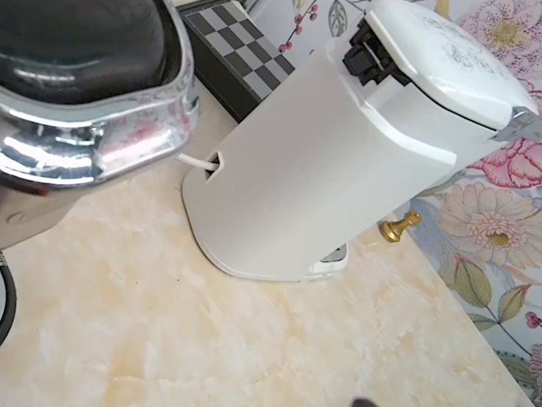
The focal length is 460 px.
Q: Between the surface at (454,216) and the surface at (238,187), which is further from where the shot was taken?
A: In terms of distance to the camera, between the surface at (238,187) and the surface at (454,216) the larger belongs to the surface at (454,216).
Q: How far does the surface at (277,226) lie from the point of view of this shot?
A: The distance from the camera to the surface at (277,226) comes out to 41.1 cm.
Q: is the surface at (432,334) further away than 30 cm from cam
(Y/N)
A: Y
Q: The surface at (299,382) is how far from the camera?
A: The surface at (299,382) appears at a camera distance of 44.1 cm.
